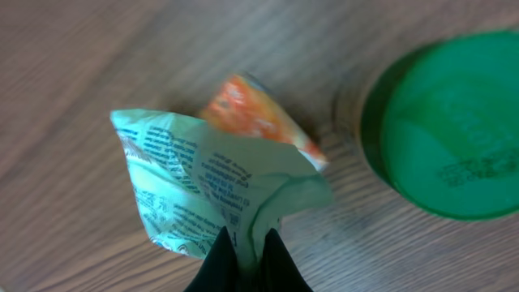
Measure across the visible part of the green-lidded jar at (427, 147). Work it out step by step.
Real span ~ 5.8 cm
Edge pixels: (427, 46), (427, 211)
Apparent span = 211 - 46 = 165 px
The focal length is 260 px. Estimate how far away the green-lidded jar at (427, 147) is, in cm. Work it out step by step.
Depth = focal length * real span / apparent span = 260 * 5.8 / 165 = 9.1 cm
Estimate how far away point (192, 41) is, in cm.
17.2
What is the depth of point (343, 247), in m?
0.191
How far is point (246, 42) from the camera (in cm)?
16.9
